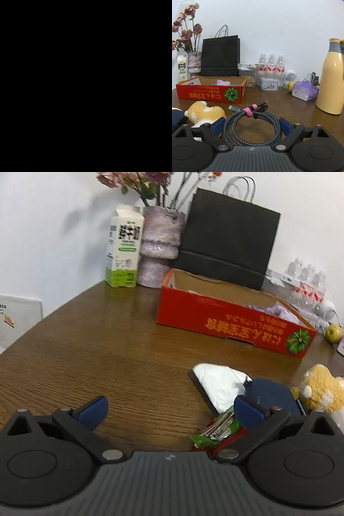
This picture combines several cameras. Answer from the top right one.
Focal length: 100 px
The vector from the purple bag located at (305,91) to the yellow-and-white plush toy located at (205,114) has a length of 42.9 centimetres.
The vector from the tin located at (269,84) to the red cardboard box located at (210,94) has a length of 33.7 centimetres.
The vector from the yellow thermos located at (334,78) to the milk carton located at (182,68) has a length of 83.5 centimetres.
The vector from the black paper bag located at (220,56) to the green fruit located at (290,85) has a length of 44.7 centimetres.
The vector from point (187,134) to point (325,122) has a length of 36.0 centimetres.
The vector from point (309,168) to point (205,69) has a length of 66.5 centimetres.
